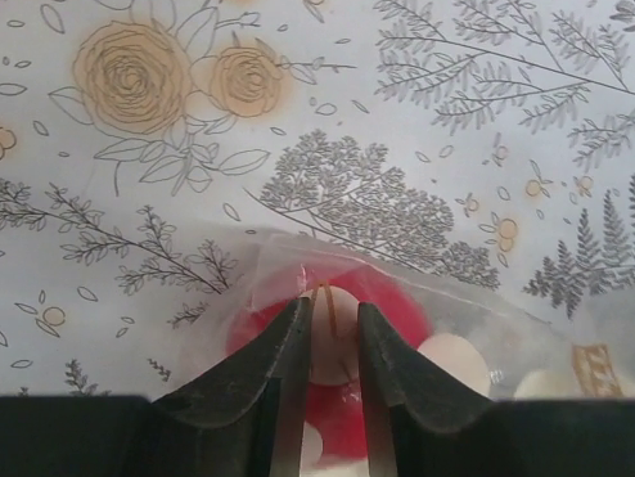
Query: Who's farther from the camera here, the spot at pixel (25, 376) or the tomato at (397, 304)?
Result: spot at pixel (25, 376)
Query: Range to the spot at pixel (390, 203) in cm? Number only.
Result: 22.4
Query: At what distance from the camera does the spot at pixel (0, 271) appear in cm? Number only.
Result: 18.3
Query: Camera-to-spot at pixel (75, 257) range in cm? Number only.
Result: 18.9
